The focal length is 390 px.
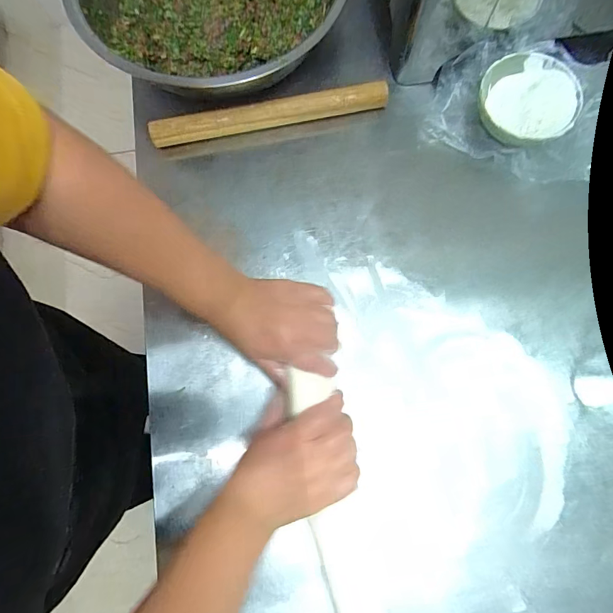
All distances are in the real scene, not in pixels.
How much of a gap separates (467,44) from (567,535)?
55.8cm

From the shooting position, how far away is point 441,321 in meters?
0.449

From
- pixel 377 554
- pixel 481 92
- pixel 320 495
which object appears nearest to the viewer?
pixel 320 495

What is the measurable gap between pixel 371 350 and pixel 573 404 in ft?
0.735

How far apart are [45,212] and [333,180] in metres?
0.315

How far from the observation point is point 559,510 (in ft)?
1.297

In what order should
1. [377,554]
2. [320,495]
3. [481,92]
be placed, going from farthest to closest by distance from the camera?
1. [481,92]
2. [377,554]
3. [320,495]

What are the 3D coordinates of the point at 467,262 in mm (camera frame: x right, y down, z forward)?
(192, -53, 462)

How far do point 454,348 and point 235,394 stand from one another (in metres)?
0.255

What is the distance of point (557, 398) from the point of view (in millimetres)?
425

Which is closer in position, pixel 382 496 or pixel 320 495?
pixel 320 495

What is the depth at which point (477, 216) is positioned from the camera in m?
0.479

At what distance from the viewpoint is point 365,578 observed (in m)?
0.392

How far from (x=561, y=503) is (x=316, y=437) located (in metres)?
0.270

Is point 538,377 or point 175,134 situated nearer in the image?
point 538,377

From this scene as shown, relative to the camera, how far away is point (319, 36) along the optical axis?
1.396 feet

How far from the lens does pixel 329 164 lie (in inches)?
19.26

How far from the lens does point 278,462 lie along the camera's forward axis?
0.347 metres

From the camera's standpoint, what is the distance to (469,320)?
0.446 m

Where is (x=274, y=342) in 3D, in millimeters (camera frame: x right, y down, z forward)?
(-31, 35, 371)

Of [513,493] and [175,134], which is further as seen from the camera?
[175,134]

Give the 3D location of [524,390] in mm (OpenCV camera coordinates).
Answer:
(242, 93, 430)

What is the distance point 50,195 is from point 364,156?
359mm
